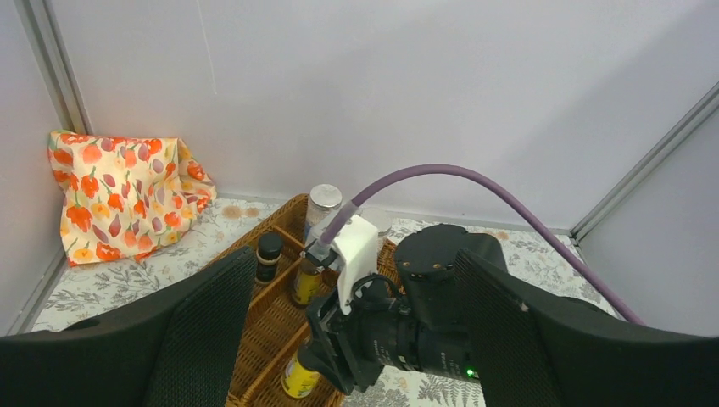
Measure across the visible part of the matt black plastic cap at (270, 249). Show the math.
Real span ≈ 4.5 cm
Edges: (270, 232), (270, 259)
Apparent span = 259 - 232 = 27 px
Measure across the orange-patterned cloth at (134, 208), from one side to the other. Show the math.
Real span ≈ 21.2 cm
Edges: (129, 138), (138, 260)
Apparent span = √((138 - 129)² + (260 - 138)²) = 122 px
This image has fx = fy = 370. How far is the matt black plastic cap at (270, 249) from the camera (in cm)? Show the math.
Depth = focal length · real span / apparent span = 370 · 4.5 / 27 = 61.7 cm
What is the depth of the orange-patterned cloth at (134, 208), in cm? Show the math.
Depth = focal length · real span / apparent span = 370 · 21.2 / 122 = 64.3 cm
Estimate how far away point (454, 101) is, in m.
0.695
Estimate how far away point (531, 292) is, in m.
0.097
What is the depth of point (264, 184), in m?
0.801
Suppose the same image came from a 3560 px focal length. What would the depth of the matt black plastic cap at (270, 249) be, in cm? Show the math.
Depth = focal length · real span / apparent span = 3560 · 4.5 / 27 = 593.3 cm
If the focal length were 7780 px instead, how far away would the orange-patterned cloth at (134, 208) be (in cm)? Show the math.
Depth = focal length · real span / apparent span = 7780 · 21.2 / 122 = 1351.9 cm
